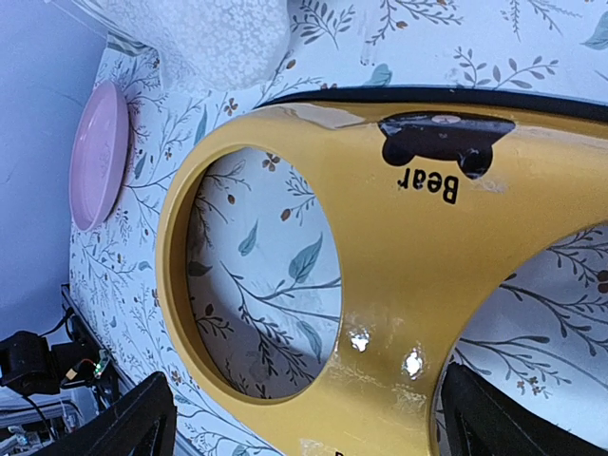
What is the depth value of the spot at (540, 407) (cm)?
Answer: 10.4
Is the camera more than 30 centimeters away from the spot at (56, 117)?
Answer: Yep.
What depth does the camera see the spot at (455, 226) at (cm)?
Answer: 9.0
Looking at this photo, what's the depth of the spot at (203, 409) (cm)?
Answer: 23.7
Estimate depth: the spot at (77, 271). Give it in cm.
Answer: 44.8
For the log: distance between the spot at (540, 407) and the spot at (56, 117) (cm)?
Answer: 74.0
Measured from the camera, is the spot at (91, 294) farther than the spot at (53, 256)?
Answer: Nope.
